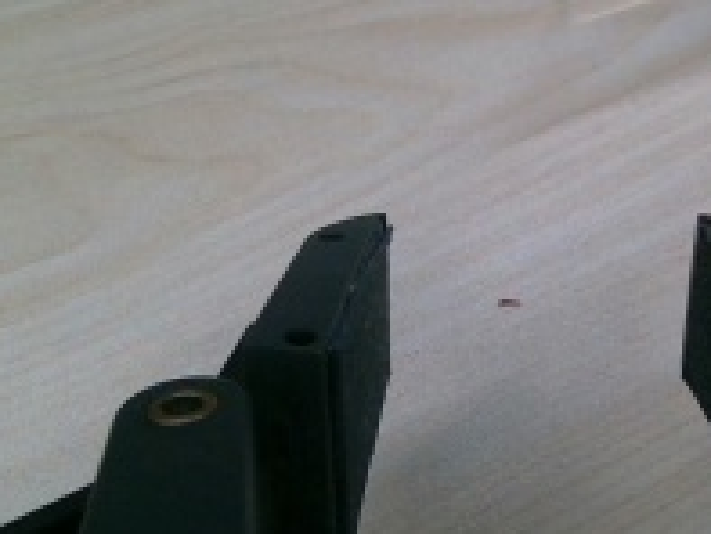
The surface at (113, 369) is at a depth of 0.139 m.
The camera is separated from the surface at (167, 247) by 0.150 m.
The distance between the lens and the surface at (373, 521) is 0.122 m.
